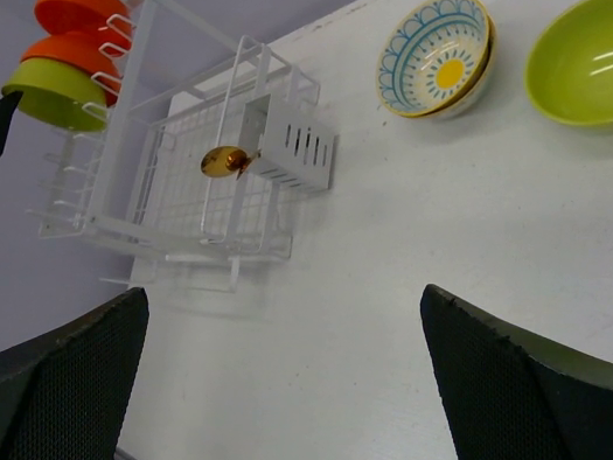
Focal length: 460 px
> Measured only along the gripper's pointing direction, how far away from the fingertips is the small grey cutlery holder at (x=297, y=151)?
13.0 inches
